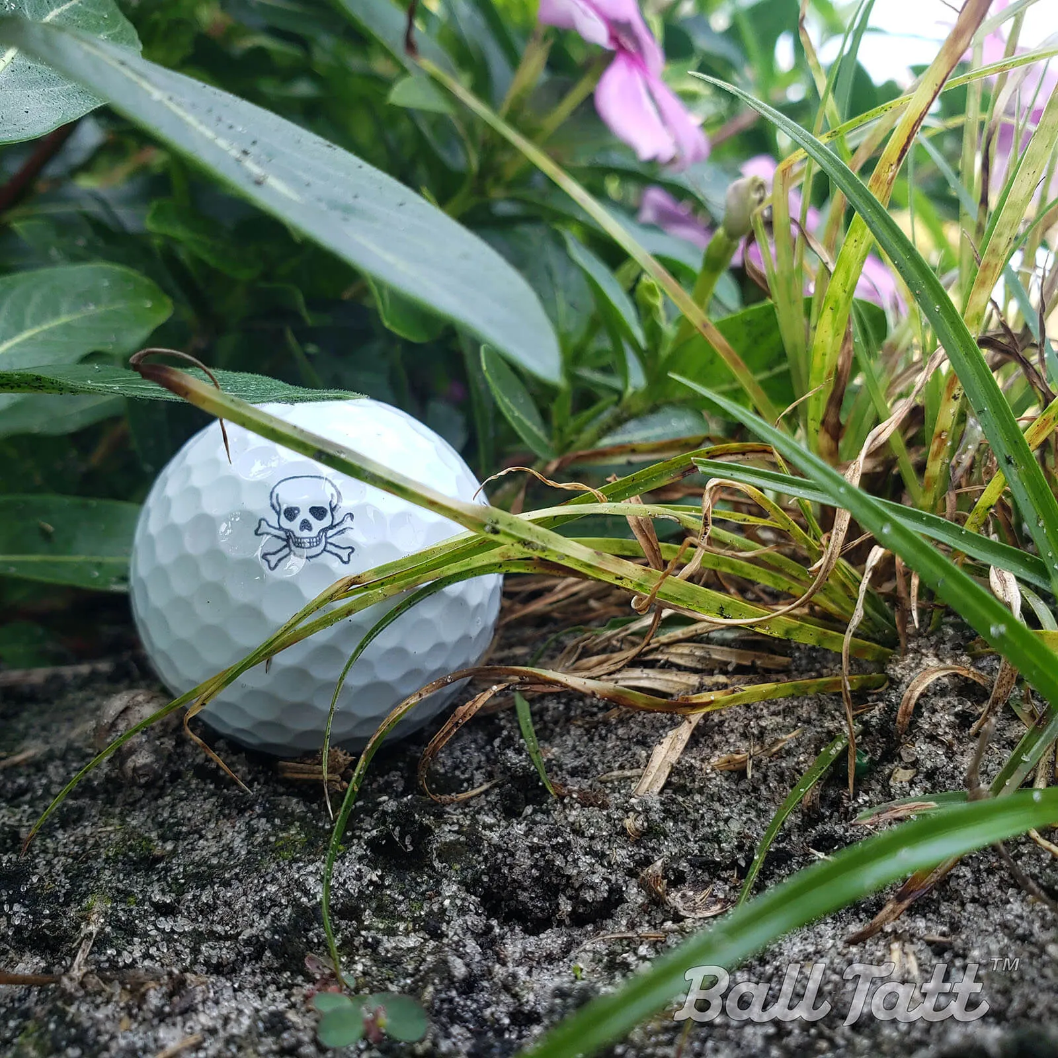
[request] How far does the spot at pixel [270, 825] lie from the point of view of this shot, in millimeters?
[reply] Its depth is about 147 mm.
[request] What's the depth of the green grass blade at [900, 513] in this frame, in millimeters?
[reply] 129 mm, roughly.
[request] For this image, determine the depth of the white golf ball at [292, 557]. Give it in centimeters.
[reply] 15.0 cm or so.
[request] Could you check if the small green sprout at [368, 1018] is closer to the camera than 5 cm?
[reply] Nope.
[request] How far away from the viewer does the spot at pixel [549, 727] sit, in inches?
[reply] 6.5 in from the camera.
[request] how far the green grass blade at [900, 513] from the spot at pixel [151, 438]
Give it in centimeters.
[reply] Just about 12.8 cm.
